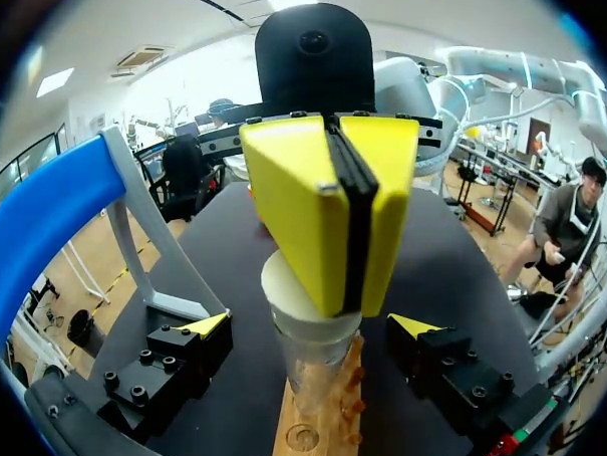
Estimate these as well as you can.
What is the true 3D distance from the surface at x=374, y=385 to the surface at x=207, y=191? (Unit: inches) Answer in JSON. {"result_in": 53.3}
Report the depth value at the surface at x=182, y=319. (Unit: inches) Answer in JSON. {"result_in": 10.1}
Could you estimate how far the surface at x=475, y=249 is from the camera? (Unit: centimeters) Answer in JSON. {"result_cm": 35.6}
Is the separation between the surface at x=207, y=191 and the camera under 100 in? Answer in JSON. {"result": true}
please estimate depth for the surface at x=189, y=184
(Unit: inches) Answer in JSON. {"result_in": 47.2}
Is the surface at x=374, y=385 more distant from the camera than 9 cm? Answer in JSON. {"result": true}
